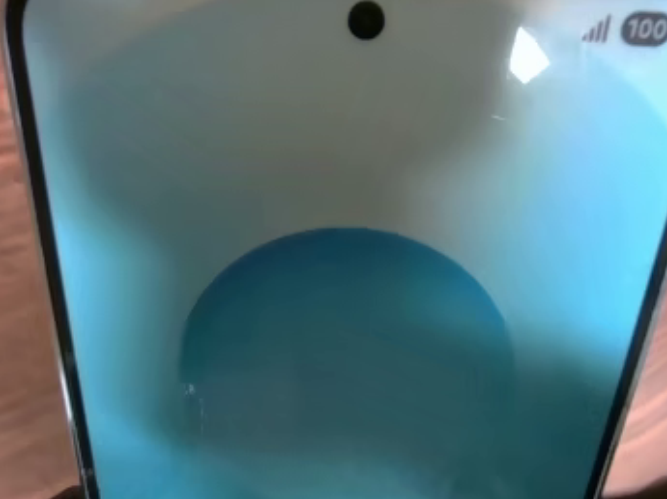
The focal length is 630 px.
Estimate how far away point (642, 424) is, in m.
0.407
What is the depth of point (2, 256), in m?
0.130
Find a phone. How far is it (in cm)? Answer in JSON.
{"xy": [364, 149], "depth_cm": 6.8}
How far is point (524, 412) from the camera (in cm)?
8.2
